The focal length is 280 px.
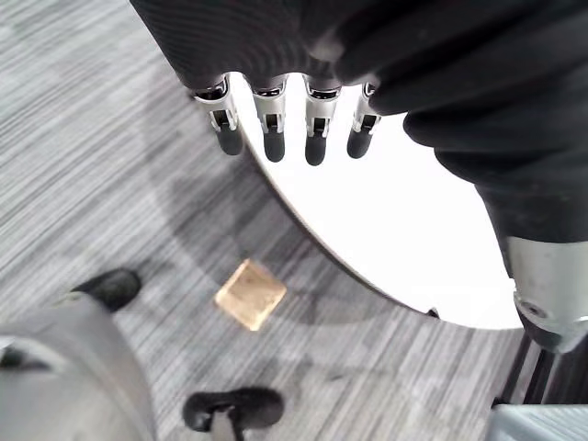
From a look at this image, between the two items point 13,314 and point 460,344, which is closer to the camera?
point 13,314

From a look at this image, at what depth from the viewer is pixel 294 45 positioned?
77 millimetres

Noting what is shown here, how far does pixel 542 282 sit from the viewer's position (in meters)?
0.085

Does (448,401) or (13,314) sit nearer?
(13,314)

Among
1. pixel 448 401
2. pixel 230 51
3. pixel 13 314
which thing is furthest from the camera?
pixel 448 401

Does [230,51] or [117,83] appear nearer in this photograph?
[230,51]

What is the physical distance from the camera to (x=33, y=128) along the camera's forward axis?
23.00 inches

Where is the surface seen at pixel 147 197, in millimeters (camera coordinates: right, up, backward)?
(-335, 68, -604)

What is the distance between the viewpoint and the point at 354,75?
6.8cm

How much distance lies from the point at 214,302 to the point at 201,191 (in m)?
0.249

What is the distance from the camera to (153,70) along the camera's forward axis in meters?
0.670

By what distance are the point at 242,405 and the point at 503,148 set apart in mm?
657

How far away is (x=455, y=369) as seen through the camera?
70.8 centimetres

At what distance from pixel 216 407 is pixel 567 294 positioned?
635mm

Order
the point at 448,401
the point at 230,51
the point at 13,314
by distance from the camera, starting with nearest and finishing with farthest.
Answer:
the point at 230,51, the point at 13,314, the point at 448,401

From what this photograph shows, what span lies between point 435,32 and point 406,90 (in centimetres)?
1.5

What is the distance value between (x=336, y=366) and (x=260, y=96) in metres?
0.640

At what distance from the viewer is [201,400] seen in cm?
55.7

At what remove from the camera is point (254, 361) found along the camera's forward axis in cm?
59.4

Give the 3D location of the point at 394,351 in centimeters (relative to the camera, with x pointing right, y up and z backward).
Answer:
(22.7, -29.9, -68.1)

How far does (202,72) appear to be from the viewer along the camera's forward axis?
0.088 metres

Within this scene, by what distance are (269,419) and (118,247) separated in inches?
18.62

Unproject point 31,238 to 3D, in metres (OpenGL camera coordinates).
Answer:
(-0.528, -0.018, -0.542)
